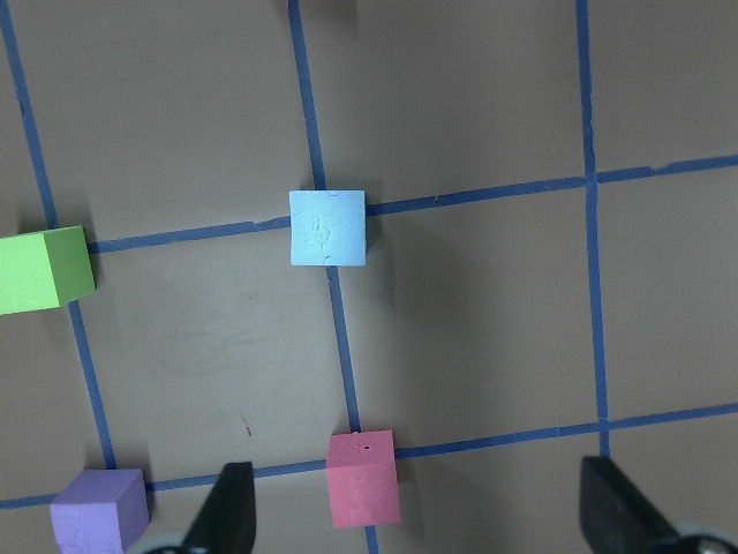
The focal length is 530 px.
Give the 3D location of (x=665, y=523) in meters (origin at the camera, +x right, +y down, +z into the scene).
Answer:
(0.062, 0.051, 0.112)

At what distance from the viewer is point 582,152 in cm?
46.9

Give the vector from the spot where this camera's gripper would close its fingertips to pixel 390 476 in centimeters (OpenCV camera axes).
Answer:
(0.3, 11.0, 29.4)

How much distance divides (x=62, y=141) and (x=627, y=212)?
0.50m

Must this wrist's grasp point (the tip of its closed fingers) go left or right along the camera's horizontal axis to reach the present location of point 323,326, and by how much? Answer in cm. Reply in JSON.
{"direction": "left", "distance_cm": 5.7}

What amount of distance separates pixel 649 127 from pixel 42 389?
1.968 ft

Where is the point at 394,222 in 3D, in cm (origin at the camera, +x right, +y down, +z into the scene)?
(2.0, -5.1, 47.7)

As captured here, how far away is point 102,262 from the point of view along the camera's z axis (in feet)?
1.57

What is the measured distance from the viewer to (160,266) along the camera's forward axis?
48.0cm

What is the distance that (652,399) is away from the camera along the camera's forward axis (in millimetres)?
512

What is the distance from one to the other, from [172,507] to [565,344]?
1.347ft

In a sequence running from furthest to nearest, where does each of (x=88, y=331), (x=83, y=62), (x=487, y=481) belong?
(x=487, y=481) > (x=88, y=331) > (x=83, y=62)

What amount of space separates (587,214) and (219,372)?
36.5 cm

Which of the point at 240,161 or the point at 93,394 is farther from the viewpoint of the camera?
the point at 93,394

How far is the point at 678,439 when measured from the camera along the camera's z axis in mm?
520

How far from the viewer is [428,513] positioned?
52.9 centimetres

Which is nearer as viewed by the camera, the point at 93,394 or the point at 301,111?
the point at 301,111

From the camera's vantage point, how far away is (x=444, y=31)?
449mm

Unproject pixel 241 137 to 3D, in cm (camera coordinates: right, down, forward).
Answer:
(-11.2, -12.2, 46.1)

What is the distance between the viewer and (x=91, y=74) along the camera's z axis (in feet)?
1.48

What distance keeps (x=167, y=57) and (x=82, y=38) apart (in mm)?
72

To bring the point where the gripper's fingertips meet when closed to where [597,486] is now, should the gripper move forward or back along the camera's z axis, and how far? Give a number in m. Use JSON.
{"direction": "back", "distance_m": 0.027}

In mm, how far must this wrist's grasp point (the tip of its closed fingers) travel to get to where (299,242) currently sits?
282

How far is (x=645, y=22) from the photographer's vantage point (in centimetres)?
45.0

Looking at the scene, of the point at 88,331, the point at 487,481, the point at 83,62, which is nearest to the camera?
the point at 83,62

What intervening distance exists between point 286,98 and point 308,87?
21 mm

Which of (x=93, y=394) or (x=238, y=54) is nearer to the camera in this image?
(x=238, y=54)
